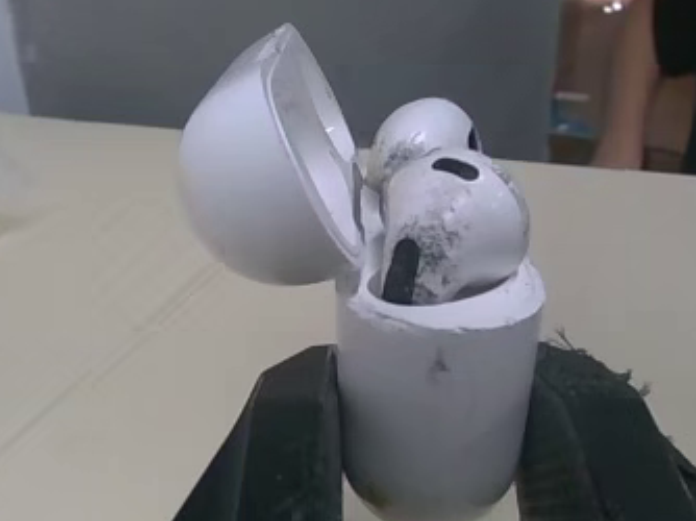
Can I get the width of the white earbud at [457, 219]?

1.3 centimeters

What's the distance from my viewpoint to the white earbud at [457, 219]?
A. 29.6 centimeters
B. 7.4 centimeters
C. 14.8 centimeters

B. 7.4 centimeters

